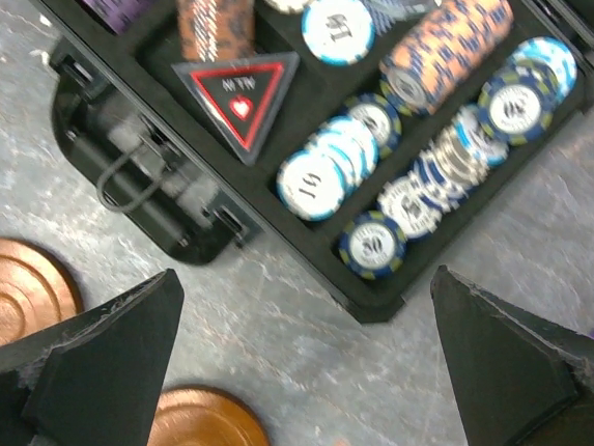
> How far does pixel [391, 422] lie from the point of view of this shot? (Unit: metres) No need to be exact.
0.31 metres
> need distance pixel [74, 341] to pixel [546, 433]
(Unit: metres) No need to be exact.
0.09 metres
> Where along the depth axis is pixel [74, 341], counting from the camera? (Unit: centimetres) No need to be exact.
9 centimetres
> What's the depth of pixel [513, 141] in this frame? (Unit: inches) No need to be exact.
10 inches
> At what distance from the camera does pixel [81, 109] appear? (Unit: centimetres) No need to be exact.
27 centimetres
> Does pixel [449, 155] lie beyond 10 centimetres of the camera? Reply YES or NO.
YES
